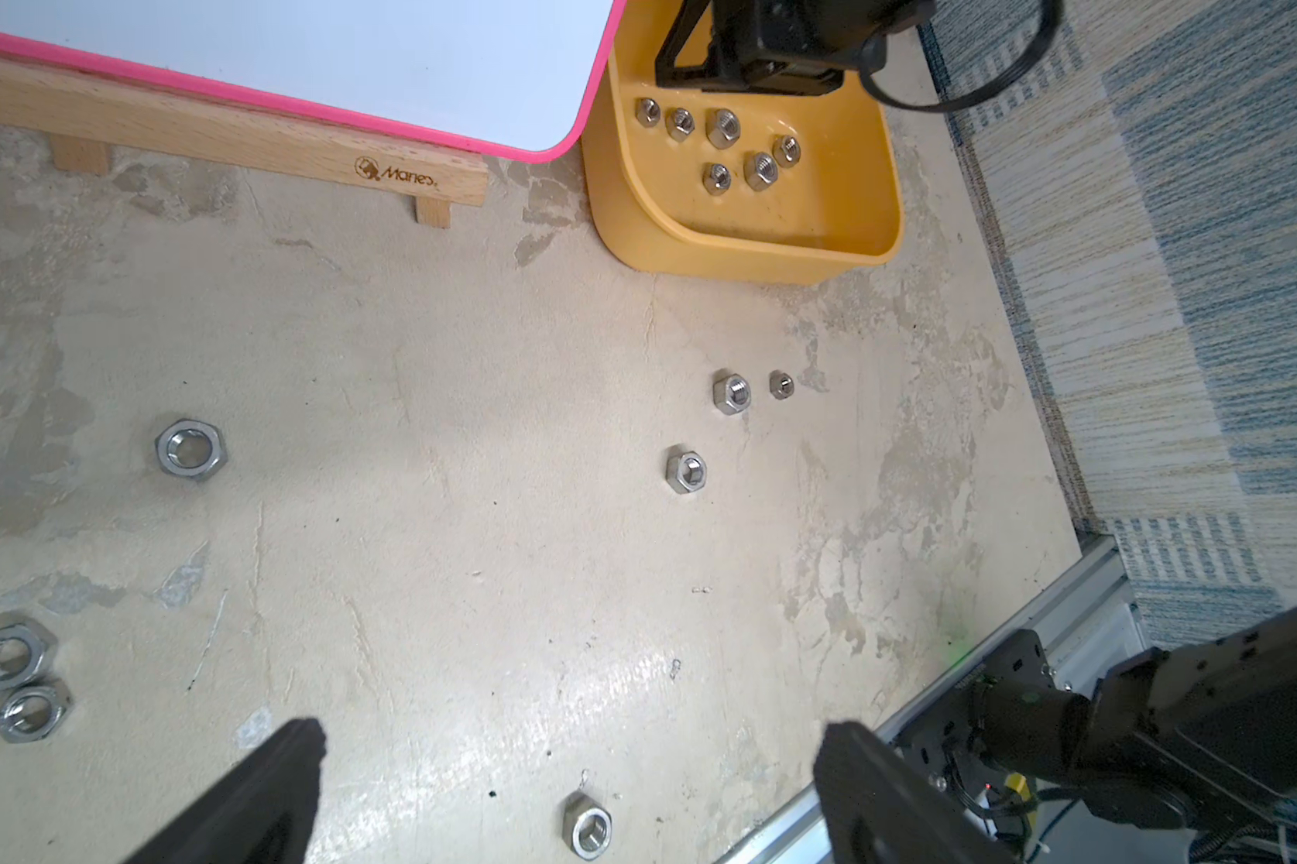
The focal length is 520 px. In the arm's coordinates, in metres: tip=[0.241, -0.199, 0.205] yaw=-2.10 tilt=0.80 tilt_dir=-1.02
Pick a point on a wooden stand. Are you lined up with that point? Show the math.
Wooden stand: at (94, 111)
Where the gripper would land if it went straight down: (418, 636)
Error right in the image ≈ -0.135 m
Error up in the image ≈ 0.186 m
Image right, in the arm's axes = (cos(yaw), sin(yaw)) = (cos(-2.10), sin(-2.10)) = (-0.505, -0.863)
Image up, in the arm's axes = (-sin(yaw), cos(yaw)) = (0.863, -0.505)
Move = error right × image right + error up × image up = -0.135 × (-0.505, -0.863) + 0.186 × (0.863, -0.505) = (0.229, 0.023) m
New position = tip + move = (0.241, -0.199) + (0.229, 0.023) = (0.470, -0.176) m
Length of the move = √(0.229² + 0.023²) = 0.230 m
Lined up (within 0.02 m)? 0.230 ≥ 0.02, so no
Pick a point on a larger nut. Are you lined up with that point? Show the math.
Larger nut: at (687, 469)
Where the gripper would land if it went straight down: (418, 636)
Error right in the image ≈ 0.167 m
Error up in the image ≈ 0.091 m
Image right, in the arm's axes = (cos(yaw), sin(yaw)) = (cos(-2.10), sin(-2.10)) = (-0.505, -0.863)
Image up, in the arm's axes = (-sin(yaw), cos(yaw)) = (0.863, -0.505)
Move = error right × image right + error up × image up = 0.167 × (-0.505, -0.863) + 0.091 × (0.863, -0.505) = (-0.006, -0.190) m
New position = tip + move = (0.241, -0.199) + (-0.006, -0.190) = (0.235, -0.389) m
Length of the move = √((-0.006)² + (-0.190)²) = 0.190 m
Lined up (within 0.02 m)? 0.190 ≥ 0.02, so no
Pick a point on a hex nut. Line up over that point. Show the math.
Hex nut: at (734, 395)
Where the gripper would land if it went straight down: (418, 636)
Error right in the image ≈ 0.208 m
Error up in the image ≈ 0.144 m
Image right, in the arm's axes = (cos(yaw), sin(yaw)) = (cos(-2.10), sin(-2.10)) = (-0.505, -0.863)
Image up, in the arm's axes = (-sin(yaw), cos(yaw)) = (0.863, -0.505)
Move = error right × image right + error up × image up = 0.208 × (-0.505, -0.863) + 0.144 × (0.863, -0.505) = (0.019, -0.252) m
New position = tip + move = (0.241, -0.199) + (0.019, -0.252) = (0.260, -0.451) m
Length of the move = √(0.019² + (-0.252)²) = 0.253 m
Lined up to begin with (within 0.02 m)? 0.253 ≥ 0.02, so no
